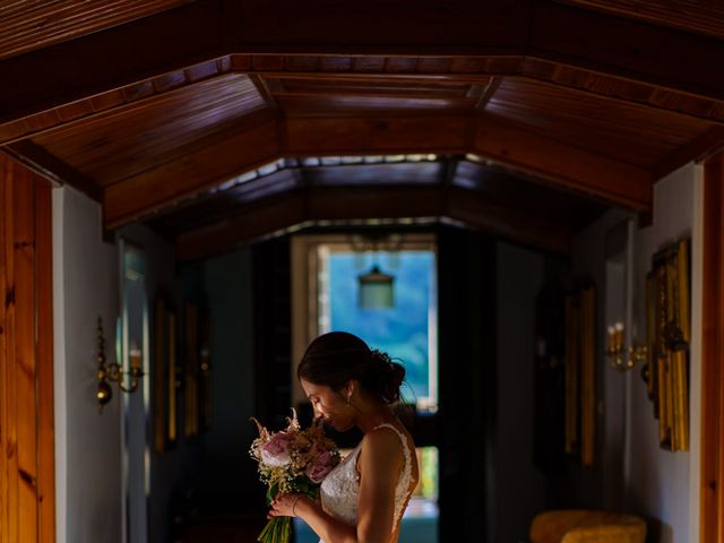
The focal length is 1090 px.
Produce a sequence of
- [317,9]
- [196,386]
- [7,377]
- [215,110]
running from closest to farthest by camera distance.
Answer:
[317,9]
[7,377]
[215,110]
[196,386]

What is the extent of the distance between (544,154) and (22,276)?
2.67 meters

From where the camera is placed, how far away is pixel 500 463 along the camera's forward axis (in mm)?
10328

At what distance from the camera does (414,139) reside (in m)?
5.57

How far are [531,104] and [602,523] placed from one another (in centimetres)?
206

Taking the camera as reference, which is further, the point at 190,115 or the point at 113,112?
the point at 190,115

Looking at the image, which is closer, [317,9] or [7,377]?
[317,9]

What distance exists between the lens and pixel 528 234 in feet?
28.3

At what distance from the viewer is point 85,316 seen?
5164 mm

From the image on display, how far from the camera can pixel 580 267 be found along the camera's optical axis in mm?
8180

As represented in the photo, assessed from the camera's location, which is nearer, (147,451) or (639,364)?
(639,364)

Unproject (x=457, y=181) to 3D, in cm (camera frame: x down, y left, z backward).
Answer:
(-67, -71, -808)

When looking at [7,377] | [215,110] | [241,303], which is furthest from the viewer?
[241,303]

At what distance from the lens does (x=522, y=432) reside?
1039 cm

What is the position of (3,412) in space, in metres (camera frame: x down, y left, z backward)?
(0.55, 1.39, -4.24)

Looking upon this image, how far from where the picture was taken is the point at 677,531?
4918 mm

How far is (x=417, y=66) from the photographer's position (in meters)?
3.68

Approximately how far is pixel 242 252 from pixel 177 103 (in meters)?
6.76

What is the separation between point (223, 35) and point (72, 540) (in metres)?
2.53

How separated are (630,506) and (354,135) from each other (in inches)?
101

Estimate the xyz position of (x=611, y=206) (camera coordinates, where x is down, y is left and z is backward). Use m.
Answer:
(-0.37, -1.43, -6.25)

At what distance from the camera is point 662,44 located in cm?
344

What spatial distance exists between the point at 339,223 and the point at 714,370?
4.73 metres
